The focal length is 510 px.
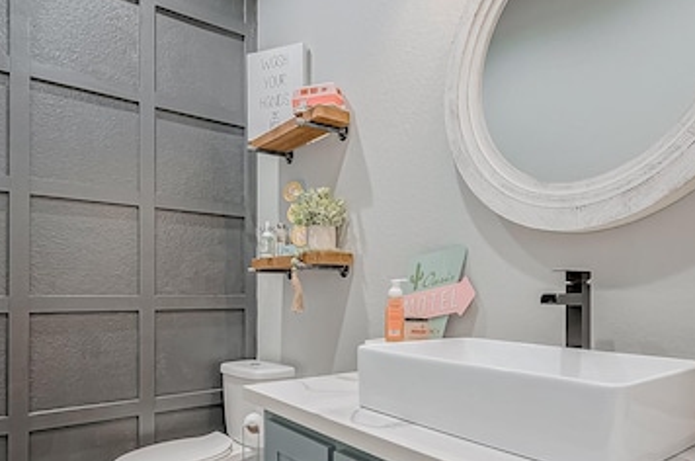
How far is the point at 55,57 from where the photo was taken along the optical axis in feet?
7.41

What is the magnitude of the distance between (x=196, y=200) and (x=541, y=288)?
1755 millimetres

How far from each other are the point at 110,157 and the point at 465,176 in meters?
1.62

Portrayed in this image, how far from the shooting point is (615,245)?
1120 mm

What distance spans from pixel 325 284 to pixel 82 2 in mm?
1559

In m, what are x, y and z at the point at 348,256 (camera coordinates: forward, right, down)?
(1.94, 0.01, 0.11)

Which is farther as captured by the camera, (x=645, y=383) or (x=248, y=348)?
(x=248, y=348)

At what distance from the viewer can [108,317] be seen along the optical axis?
88.9 inches

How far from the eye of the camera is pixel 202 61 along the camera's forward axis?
261 cm

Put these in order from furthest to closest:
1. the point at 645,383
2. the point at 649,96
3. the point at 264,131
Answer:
the point at 264,131, the point at 649,96, the point at 645,383

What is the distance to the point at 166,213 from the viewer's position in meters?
2.44

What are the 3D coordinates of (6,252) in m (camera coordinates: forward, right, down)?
(2.07, -1.31, 0.10)

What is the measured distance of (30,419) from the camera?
204cm

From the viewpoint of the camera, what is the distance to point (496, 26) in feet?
4.74

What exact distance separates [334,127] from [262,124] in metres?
0.60

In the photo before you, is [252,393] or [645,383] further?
[252,393]

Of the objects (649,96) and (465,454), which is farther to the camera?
(649,96)

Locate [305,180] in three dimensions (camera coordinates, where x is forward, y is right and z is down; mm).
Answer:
(2282, -173, -203)

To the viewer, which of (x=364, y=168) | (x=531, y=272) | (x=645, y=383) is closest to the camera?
(x=645, y=383)

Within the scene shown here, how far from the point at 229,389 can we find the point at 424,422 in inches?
62.9

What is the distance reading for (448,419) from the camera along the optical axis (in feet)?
2.95

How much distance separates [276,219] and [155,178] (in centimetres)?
56

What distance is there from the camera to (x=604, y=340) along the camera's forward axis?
1.12 metres
